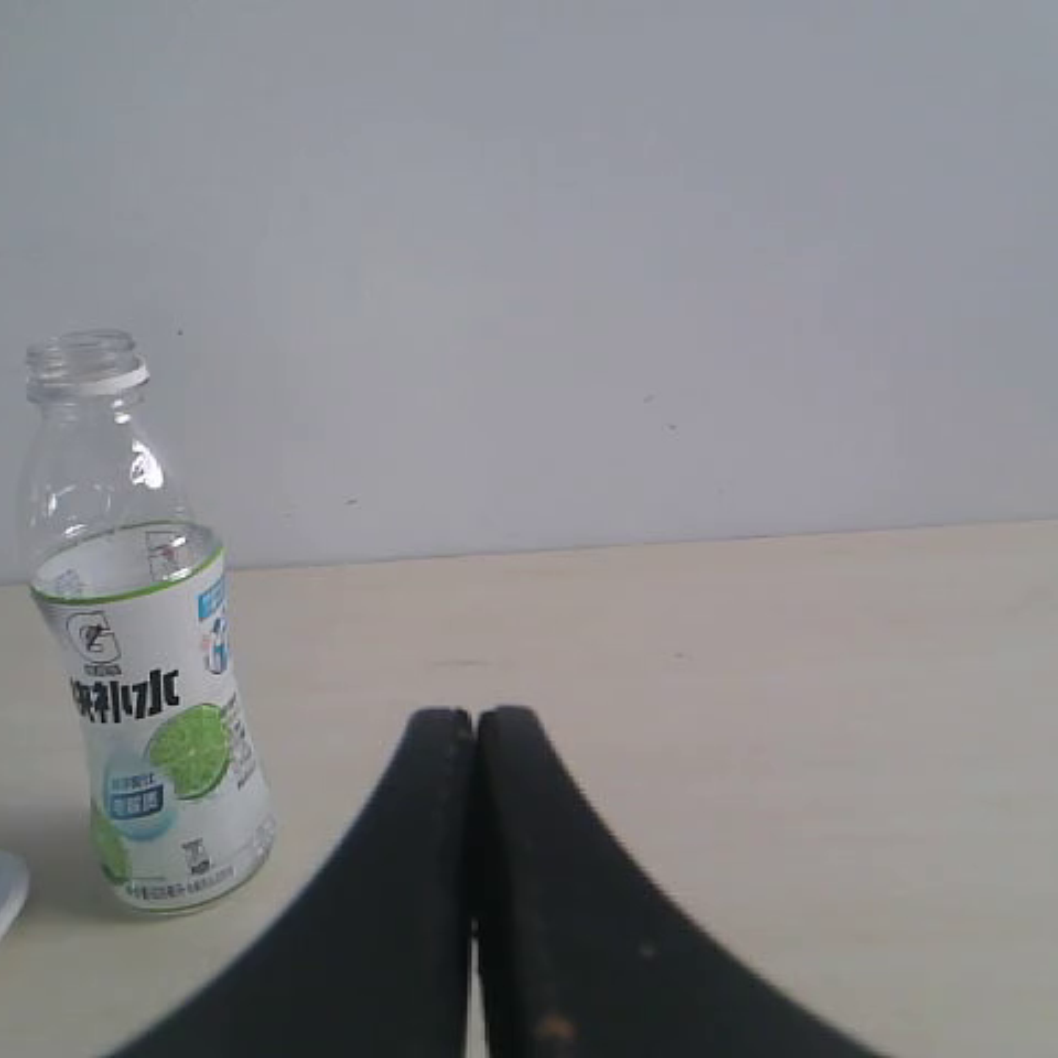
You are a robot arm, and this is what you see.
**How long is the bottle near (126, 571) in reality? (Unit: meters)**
roughly 0.231 m

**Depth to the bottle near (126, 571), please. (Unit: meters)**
roughly 0.395 m

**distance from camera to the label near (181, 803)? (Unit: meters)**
roughly 0.427 m

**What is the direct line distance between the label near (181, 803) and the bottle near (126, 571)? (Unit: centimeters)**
roughly 9.9 cm

